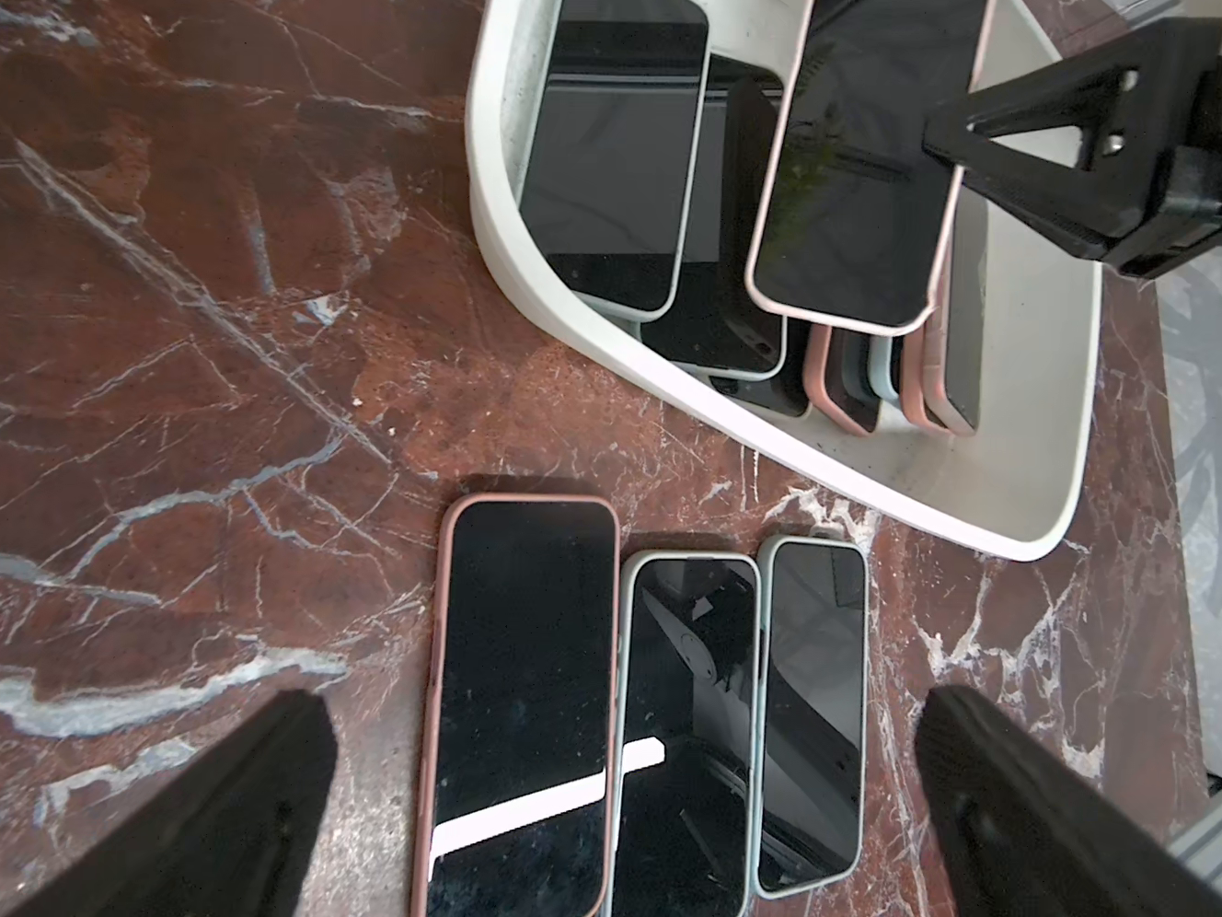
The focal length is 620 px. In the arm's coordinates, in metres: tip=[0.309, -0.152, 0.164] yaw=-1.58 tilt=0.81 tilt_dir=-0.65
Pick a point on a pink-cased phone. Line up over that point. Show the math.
Pink-cased phone: at (863, 134)
Spot straight below the gripper: (398, 579)
Offset right in the image ≈ 0.155 m
Offset up in the image ≈ 0.160 m
Image right, in the arm's axes = (cos(yaw), sin(yaw)) = (cos(-1.58), sin(-1.58)) = (-0.009, -1.000)
Image up, in the arm's axes = (-sin(yaw), cos(yaw)) = (1.000, -0.009)
Move = offset right × image right + offset up × image up = 0.155 × (-0.009, -1.000) + 0.160 × (1.000, -0.009) = (0.159, -0.156) m
New position = tip + move = (0.309, -0.152) + (0.159, -0.156) = (0.468, -0.308) m
Length of the move = √(0.159² + (-0.156)²) = 0.223 m
Already lined up (within 0.02 m)? 0.223 ≥ 0.02, so no
